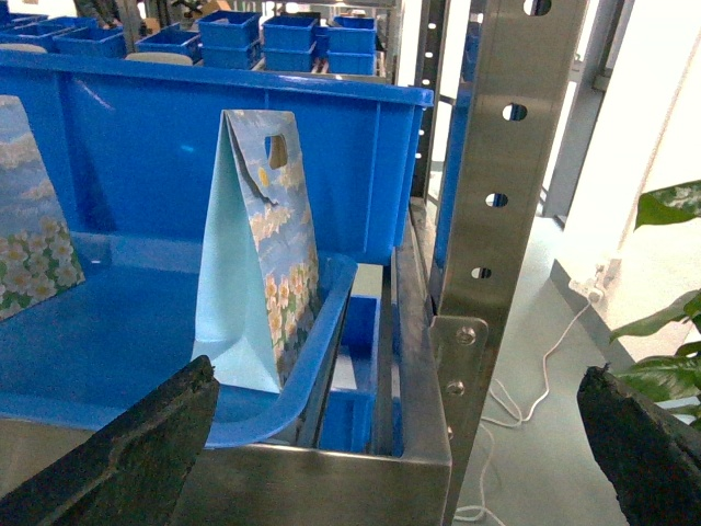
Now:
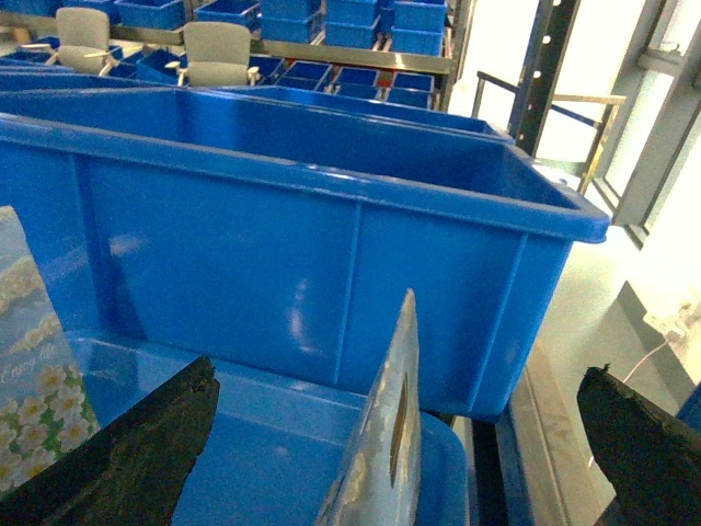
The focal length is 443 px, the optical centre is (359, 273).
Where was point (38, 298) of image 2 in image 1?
[38, 166]
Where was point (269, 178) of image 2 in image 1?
[202, 78]
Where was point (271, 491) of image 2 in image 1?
hidden
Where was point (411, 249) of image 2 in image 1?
[306, 124]
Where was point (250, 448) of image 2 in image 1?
hidden
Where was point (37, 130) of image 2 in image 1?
[27, 57]
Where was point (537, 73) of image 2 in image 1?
[428, 53]
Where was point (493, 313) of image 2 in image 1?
[369, 169]
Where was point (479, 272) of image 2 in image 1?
[354, 137]
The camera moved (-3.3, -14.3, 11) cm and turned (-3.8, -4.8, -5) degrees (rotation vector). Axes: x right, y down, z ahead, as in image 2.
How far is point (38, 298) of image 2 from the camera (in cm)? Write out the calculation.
Match in image 1: (38, 166)
Lens distortion: small
Without the rotation = (38, 166) rotated by (3.8, 4.8, 5) degrees = (97, 116)
Disparity in y = 116 - 298 = -182 px
Pixels from centre = 116 - 273 = -157 px
Depth = (focal length * move down - pixels from centre * move ahead) / disparity = (443 * (-14.3) - (-157) * 11) / (-182) = (-6334.9 - (-1727)) / (-182) = -4607.9 / (-182) = 25.3 cm
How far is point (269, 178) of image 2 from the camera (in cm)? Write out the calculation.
Match in image 1: (202, 78)
Lens distortion: small
Without the rotation = (202, 78) rotated by (3.8, 4.8, 5) degrees = (257, 36)
Disparity in y = 36 - 178 = -142 px
Pixels from centre = 36 - 273 = -237 px
Depth = (focal length * move down - pixels from centre * move ahead) / disparity = (443 * (-14.3) - (-237) * 11) / (-142) = (-6334.9 - (-2607)) / (-142) = -3727.9 / (-142) = 26.3 cm
